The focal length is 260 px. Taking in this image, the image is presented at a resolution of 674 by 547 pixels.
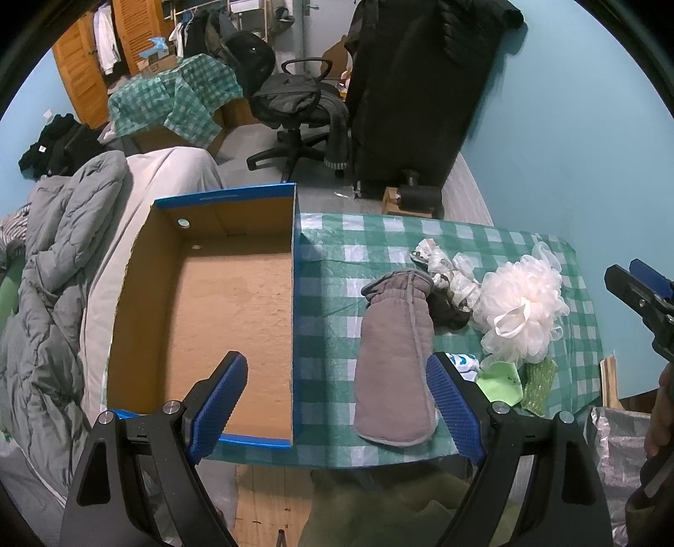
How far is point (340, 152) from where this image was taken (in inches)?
47.93

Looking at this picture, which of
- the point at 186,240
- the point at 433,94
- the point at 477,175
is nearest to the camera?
the point at 186,240

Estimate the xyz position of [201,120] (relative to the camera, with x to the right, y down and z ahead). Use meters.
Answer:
(-0.779, -0.950, 1.129)

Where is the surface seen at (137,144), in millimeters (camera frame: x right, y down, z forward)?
(-1388, -979, 1217)

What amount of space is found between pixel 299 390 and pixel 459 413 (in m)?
0.269

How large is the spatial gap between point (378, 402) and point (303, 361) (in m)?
0.116

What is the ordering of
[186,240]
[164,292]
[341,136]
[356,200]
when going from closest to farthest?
[164,292], [186,240], [341,136], [356,200]

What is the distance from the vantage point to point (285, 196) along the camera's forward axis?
33.1 cm

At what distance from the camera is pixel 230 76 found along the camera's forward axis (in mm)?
1266

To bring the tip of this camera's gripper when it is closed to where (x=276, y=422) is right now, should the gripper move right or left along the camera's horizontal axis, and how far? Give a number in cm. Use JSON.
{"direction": "left", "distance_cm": 7.6}

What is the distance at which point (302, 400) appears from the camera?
0.311m

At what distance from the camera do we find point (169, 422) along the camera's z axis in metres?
0.063

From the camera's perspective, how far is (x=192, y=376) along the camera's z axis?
308 mm

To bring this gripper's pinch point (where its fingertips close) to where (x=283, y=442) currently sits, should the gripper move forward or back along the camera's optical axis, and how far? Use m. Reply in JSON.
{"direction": "forward", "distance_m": 0.070}

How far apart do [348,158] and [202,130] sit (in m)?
0.888

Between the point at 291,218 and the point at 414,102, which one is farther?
the point at 414,102

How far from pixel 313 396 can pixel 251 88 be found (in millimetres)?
1256

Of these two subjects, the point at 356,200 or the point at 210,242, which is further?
the point at 356,200

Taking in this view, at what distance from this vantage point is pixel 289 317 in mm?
355

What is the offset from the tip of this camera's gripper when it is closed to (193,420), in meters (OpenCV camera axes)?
(-0.047, 0.010, -0.063)

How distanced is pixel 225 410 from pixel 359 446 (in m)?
0.264

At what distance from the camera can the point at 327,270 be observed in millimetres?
391

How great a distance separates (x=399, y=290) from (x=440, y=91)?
2.989 ft

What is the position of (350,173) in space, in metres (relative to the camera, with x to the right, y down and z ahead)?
(0.088, -0.659, 1.453)

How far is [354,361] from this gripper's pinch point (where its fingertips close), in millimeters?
218

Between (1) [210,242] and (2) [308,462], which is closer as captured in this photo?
(2) [308,462]

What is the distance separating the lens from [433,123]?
875mm
